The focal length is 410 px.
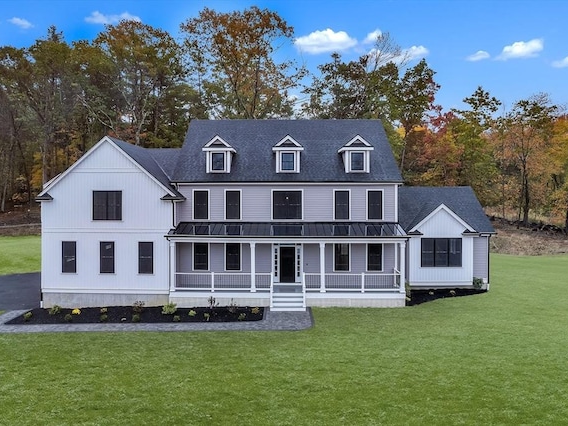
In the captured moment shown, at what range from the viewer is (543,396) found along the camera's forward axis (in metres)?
10.1

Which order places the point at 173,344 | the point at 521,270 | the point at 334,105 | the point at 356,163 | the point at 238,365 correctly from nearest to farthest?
the point at 238,365
the point at 173,344
the point at 356,163
the point at 521,270
the point at 334,105

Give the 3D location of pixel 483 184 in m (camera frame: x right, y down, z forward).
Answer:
(22.57, -3.23, 47.15)

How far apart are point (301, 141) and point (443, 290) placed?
11468 mm

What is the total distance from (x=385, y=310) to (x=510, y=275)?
43.5 ft

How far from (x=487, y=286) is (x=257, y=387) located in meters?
17.4

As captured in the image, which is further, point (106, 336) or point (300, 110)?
point (300, 110)

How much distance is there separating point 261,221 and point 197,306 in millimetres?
5358

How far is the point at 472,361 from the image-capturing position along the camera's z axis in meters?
12.5

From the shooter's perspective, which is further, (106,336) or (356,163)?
(356,163)

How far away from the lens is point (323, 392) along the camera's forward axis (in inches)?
410

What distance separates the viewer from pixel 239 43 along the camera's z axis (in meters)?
39.6

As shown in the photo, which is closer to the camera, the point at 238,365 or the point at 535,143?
the point at 238,365

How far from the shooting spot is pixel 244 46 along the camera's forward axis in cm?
3960

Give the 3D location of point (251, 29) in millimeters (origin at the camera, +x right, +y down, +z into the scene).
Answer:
(-3072, -17303, 38959)

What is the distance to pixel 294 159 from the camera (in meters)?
22.1

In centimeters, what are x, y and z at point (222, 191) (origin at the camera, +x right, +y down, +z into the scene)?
(-324, -113, 2170)

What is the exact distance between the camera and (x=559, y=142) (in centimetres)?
4693

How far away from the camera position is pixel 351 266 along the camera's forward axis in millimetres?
21616

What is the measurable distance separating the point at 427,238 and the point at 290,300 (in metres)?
8.74

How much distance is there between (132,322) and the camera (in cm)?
1763

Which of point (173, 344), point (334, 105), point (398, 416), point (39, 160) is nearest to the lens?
point (398, 416)

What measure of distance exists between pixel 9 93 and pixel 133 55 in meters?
18.6
